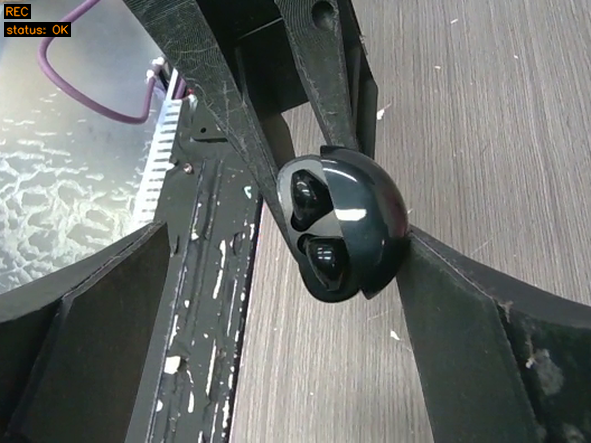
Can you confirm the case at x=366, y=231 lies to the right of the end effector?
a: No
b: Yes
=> b
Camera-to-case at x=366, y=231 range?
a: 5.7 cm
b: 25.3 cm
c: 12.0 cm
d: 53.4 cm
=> c
